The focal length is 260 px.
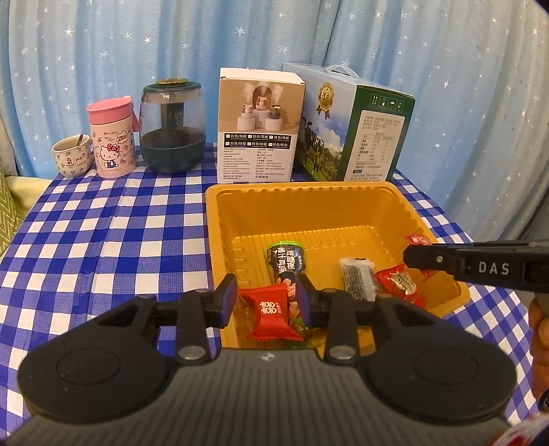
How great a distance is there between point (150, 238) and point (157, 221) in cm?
3.6

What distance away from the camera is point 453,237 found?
0.385 m

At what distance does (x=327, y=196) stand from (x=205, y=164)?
0.265 m

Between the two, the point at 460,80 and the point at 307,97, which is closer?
the point at 307,97

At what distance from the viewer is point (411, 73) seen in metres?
0.565

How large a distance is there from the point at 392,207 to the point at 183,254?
295 millimetres

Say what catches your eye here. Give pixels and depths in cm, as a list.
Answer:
- dark-green pouch [287, 257]: 29.0 cm
- seaweed bar [357, 278]: 27.5 cm
- yellow tray [309, 206]: 33.4 cm

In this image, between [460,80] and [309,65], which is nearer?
[309,65]

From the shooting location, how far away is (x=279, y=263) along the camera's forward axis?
11.28 inches

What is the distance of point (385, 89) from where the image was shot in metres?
0.309

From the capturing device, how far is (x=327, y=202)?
1.109ft

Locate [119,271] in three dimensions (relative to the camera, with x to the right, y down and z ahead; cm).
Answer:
(-17.7, 6.6, 26.5)

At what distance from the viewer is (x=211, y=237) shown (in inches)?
9.47

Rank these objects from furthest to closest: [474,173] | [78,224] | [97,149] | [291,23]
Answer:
1. [474,173]
2. [291,23]
3. [97,149]
4. [78,224]

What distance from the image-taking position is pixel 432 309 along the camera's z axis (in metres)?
0.203

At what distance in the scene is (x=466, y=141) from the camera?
69.8 centimetres

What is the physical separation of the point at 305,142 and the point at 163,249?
314mm

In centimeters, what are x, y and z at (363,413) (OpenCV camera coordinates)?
(2.0, 4.1, 3.8)
